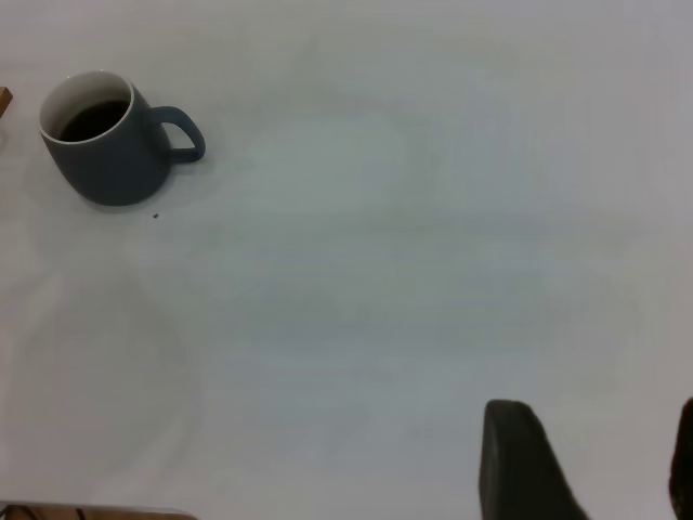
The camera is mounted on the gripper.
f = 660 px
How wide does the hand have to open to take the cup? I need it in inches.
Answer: 3.7 inches
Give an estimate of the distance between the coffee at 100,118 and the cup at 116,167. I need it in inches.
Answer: 2.8 inches
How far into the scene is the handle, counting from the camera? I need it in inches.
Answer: 22.1 inches
